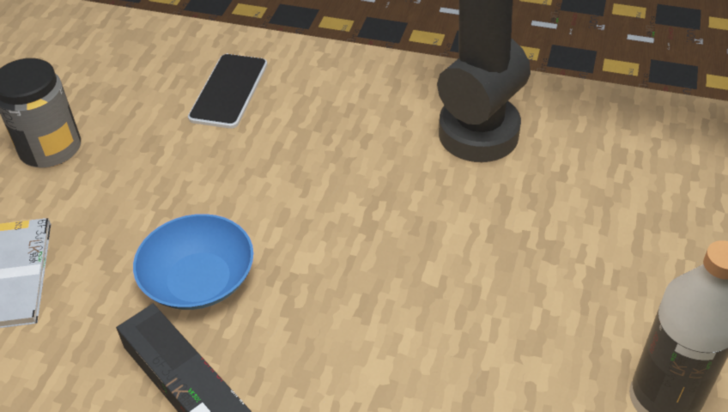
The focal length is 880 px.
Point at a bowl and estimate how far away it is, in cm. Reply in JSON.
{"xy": [193, 261], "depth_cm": 99.9}
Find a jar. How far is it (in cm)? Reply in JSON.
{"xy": [37, 113], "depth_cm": 104.6}
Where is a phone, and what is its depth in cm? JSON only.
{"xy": [227, 91], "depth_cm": 119.4}
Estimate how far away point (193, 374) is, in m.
0.856
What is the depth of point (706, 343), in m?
0.743
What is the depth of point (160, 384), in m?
0.868
